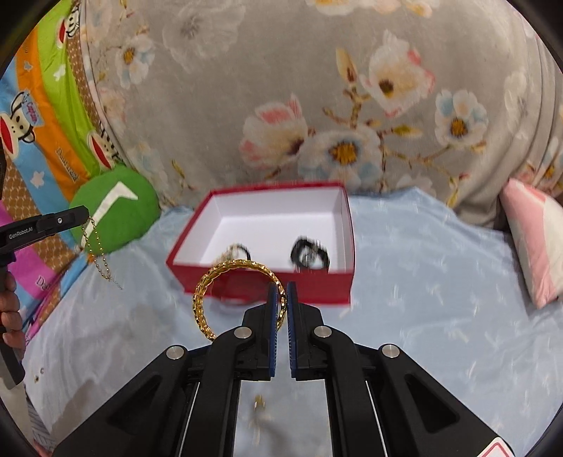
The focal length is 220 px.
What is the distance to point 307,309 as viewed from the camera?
3.82 inches

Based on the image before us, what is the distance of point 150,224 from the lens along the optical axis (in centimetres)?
66.3

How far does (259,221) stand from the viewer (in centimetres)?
54.6

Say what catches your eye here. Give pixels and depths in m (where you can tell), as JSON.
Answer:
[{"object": "gold chain-link bangle", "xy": [202, 302]}, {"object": "bed", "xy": [440, 299], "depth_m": 0.314}, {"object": "thin gold chain", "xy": [97, 253]}]

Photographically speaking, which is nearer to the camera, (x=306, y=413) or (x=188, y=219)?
(x=306, y=413)

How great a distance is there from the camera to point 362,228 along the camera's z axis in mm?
477

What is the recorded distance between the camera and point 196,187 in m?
0.632

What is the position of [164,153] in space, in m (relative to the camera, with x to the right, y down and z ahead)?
(-0.355, -0.247, 0.551)

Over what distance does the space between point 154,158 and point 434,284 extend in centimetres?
81.0

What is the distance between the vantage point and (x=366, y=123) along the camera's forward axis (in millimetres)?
415

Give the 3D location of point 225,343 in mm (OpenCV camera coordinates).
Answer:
(-21, 39, 71)

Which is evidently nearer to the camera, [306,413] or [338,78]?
[306,413]

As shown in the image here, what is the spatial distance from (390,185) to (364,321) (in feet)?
1.257

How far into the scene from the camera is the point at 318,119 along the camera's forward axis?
0.438 m

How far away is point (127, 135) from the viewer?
20.42 inches

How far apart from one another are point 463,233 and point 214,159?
26.91 inches

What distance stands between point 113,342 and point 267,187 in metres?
0.490
